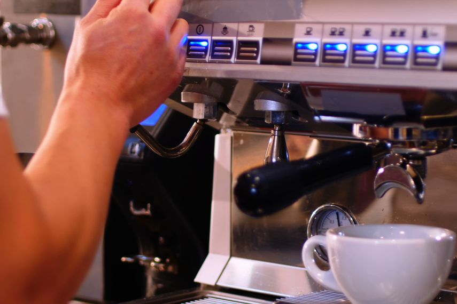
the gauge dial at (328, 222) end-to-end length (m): 0.050
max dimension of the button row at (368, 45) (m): 0.108
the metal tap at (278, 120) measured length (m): 0.066
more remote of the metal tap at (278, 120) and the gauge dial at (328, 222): gauge dial
